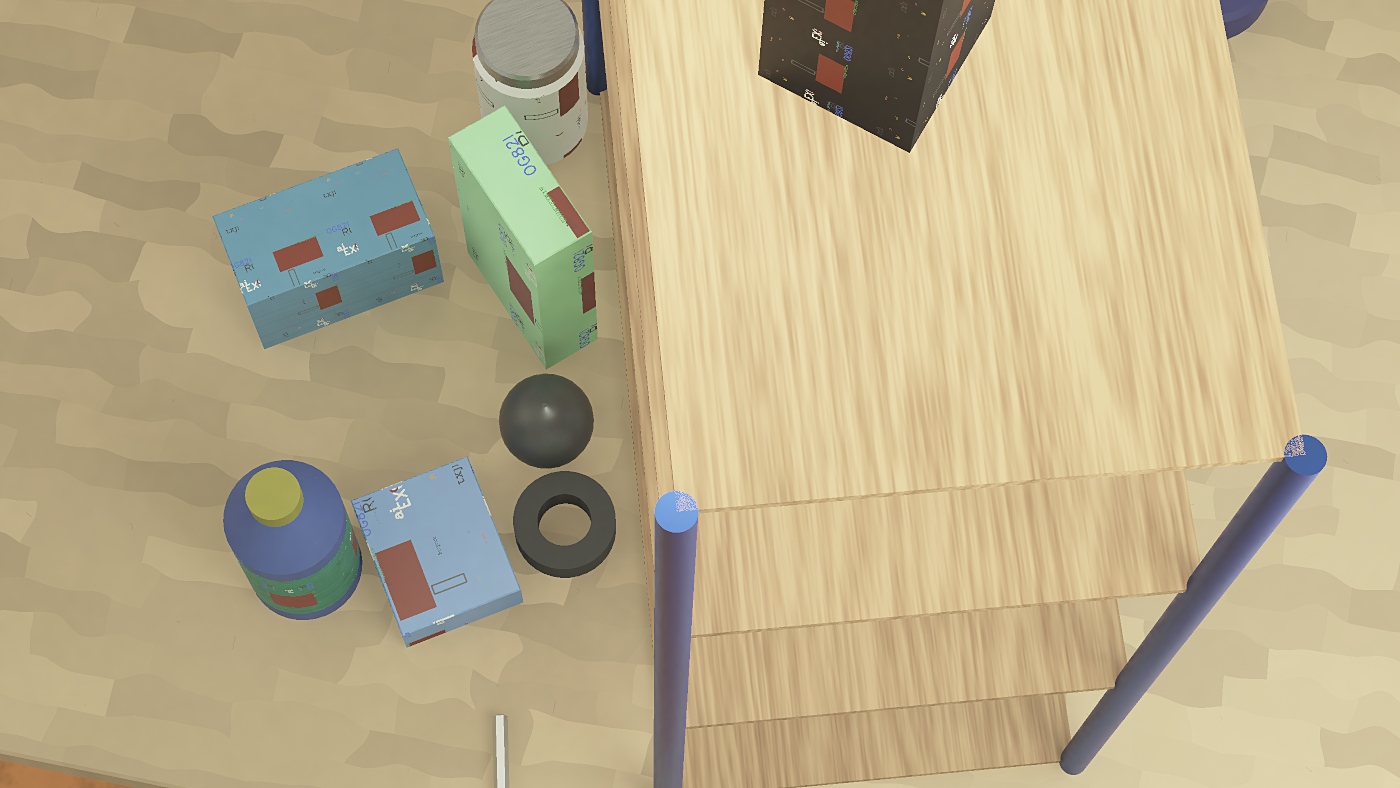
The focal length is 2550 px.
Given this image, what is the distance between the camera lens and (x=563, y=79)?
1518 millimetres

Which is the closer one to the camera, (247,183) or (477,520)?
(477,520)

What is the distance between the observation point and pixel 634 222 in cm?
119.0

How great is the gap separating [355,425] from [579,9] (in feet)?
1.03

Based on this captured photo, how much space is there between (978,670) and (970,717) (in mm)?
188

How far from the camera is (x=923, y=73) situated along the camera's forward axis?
3.070 ft

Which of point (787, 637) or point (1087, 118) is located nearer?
point (1087, 118)

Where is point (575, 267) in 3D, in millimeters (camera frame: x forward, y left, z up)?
(1448, 71, 72)

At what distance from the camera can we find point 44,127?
5.300 ft

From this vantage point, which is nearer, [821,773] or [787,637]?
[787,637]

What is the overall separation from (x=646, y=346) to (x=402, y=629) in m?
0.38

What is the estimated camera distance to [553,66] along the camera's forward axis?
150.1 centimetres

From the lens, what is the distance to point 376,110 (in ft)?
5.33

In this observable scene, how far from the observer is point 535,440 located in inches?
59.01

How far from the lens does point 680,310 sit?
975mm

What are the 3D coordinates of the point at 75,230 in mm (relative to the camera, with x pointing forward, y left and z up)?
(1592, 390, 102)

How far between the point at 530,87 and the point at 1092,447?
636mm
